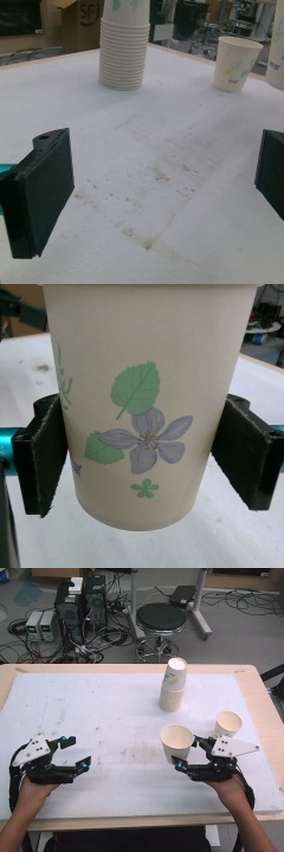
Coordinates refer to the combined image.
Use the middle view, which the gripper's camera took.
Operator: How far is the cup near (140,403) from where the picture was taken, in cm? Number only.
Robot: 7.0
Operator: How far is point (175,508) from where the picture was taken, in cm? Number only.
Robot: 9.6
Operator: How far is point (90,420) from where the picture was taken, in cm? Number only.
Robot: 7.6
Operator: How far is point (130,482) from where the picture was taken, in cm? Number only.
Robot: 8.4
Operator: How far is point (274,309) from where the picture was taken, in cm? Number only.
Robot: 302.6
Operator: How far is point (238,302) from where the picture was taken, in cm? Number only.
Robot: 6.4
